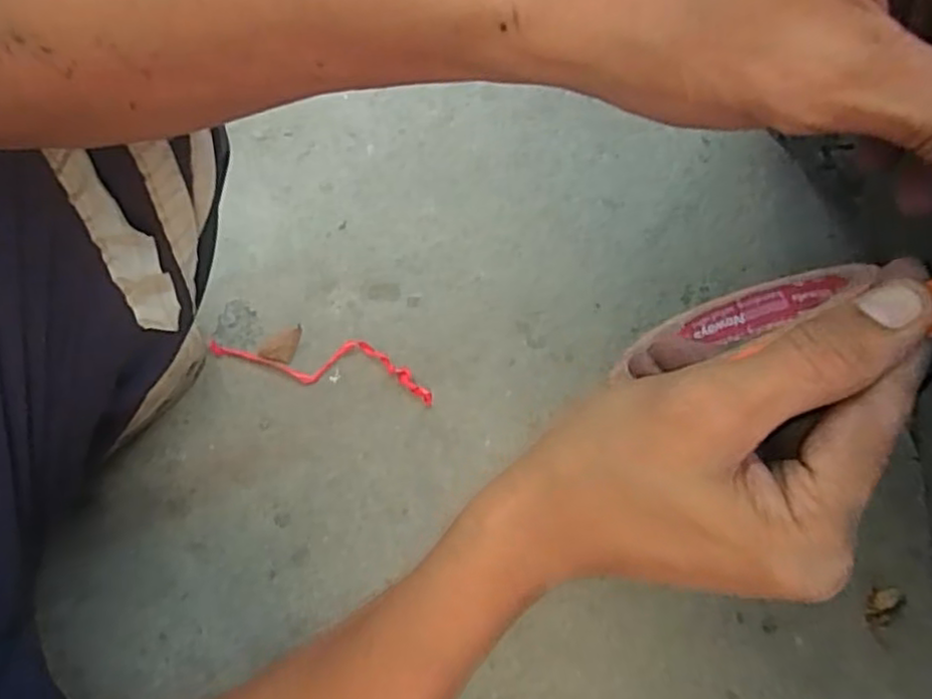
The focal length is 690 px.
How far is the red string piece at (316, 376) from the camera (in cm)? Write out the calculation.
Opposite edges: (209, 350), (427, 388)
Actual size ≈ 20.8 cm
Size in pixels = √((427 - 209)² + (388 - 350)²) = 221 px
Depth = focal length × actual size / size in pixels = 690 × 20.8 / 221 = 64.9 cm
